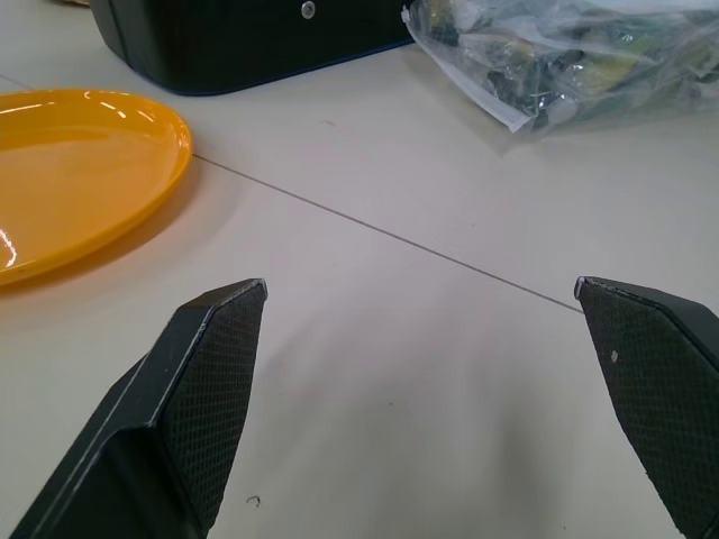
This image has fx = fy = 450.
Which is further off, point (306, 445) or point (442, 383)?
Point (442, 383)
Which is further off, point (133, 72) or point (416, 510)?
Point (133, 72)
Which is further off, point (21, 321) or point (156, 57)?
Point (156, 57)
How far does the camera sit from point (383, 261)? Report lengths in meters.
Approx. 0.230 m
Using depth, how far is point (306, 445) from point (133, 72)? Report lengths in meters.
Approx. 0.398 m
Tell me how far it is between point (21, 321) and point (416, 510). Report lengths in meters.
Approx. 0.175 m
